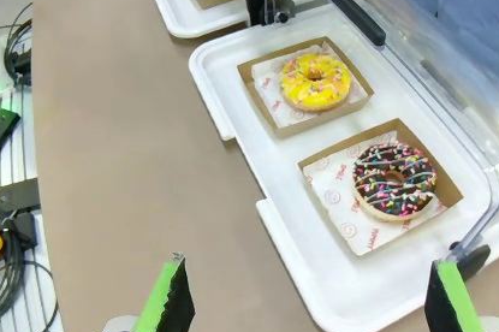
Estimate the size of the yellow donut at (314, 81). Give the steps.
True size ≈ 9.1 cm
Edge pixels: (280, 83), (350, 83)
Size in the image = 350 − 280 = 70 px
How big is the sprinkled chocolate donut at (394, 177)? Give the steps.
True size ≈ 9.1 cm
Edge pixels: (354, 181), (435, 181)
Size in the image = 435 − 354 = 81 px
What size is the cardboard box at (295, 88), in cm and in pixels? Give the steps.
True size ≈ 14.3 cm
Edge pixels: (255, 104), (354, 66)
Size in the image = √((354 − 255)² + (104 − 66)²) = 106 px
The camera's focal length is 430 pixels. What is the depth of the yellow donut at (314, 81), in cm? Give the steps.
Depth = focal length × true size / size in the image = 430 × 9.1 / 70 = 55.9 cm
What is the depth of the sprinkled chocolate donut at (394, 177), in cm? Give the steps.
Depth = focal length × true size / size in the image = 430 × 9.1 / 81 = 48.3 cm
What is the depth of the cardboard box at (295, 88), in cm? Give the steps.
Depth = focal length × true size / size in the image = 430 × 14.3 / 106 = 58.0 cm
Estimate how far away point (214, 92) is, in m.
0.561
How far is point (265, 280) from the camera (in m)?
0.440
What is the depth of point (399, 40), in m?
0.361
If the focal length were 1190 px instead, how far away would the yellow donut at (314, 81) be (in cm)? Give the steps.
Depth = focal length × true size / size in the image = 1190 × 9.1 / 70 = 154.7 cm
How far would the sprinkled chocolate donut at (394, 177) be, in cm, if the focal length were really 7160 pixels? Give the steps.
Depth = focal length × true size / size in the image = 7160 × 9.1 / 81 = 804.4 cm
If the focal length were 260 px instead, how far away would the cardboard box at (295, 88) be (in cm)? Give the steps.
Depth = focal length × true size / size in the image = 260 × 14.3 / 106 = 35.1 cm
